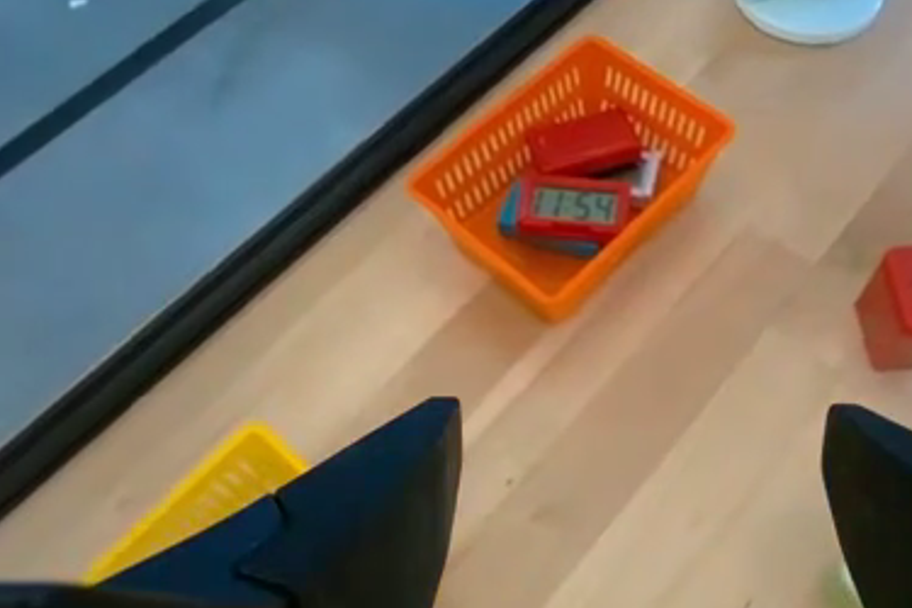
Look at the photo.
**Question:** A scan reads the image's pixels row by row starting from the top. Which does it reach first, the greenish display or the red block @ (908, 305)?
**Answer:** the greenish display

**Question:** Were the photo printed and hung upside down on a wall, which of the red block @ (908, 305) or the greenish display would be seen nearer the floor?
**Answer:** the greenish display

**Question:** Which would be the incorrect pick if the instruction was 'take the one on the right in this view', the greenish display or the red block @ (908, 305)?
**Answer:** the greenish display

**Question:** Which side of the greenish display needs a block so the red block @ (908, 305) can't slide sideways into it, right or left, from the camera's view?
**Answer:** right

